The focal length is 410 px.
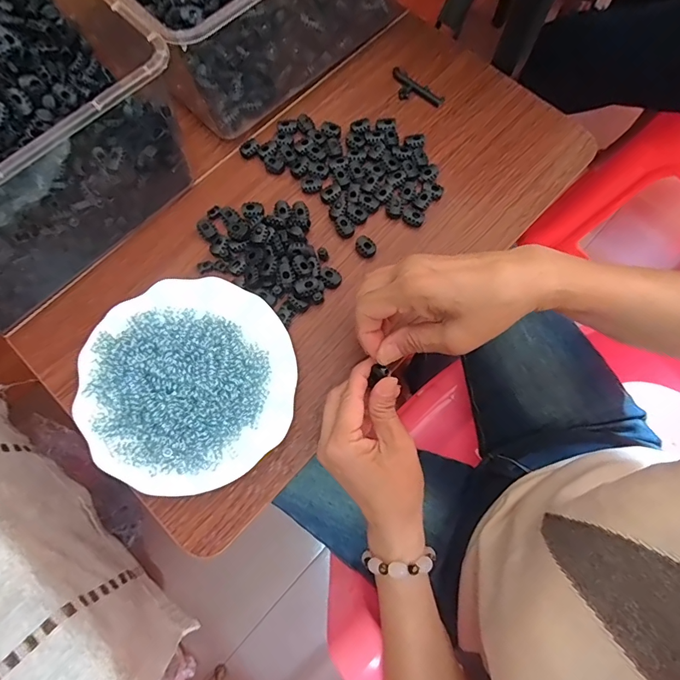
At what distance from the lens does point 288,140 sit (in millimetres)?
441

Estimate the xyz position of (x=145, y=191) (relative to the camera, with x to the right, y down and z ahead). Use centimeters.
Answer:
(-18.5, -14.1, 38.9)

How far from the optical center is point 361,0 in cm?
44.8

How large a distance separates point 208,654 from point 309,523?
52.1 cm

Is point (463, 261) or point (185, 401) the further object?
point (185, 401)

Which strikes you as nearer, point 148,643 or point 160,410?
point 160,410

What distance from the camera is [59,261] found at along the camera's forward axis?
14.67 inches

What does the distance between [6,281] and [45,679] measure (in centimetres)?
32.7

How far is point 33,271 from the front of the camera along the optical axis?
0.36m

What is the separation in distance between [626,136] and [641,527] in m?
0.80

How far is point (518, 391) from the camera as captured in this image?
501 millimetres

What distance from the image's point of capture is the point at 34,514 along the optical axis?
41.1 centimetres

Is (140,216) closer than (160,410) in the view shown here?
No

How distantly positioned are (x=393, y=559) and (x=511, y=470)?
0.600ft

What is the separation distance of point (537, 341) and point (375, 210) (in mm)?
256

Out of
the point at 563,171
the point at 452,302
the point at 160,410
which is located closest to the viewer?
the point at 452,302

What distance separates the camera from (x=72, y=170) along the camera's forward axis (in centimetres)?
39.4

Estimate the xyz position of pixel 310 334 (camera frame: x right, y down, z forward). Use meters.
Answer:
(-0.029, -0.006, 0.394)

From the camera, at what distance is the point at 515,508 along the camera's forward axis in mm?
372

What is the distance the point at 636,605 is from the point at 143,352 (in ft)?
1.23

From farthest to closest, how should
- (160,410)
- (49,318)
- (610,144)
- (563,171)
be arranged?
(610,144) > (563,171) > (49,318) > (160,410)

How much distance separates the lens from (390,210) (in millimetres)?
419

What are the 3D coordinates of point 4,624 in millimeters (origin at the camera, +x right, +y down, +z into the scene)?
(-280, 237, 341)
